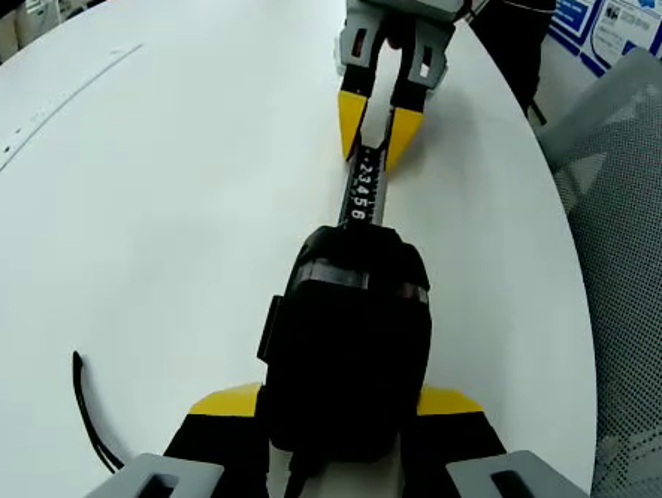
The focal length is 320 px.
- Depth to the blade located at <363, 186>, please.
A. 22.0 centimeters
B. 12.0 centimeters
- A
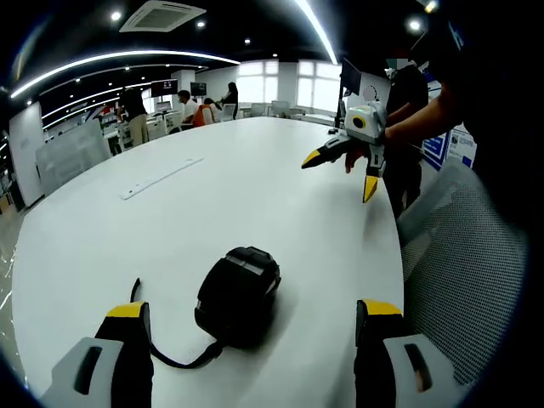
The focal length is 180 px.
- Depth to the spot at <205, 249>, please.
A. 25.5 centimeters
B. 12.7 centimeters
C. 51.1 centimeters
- A
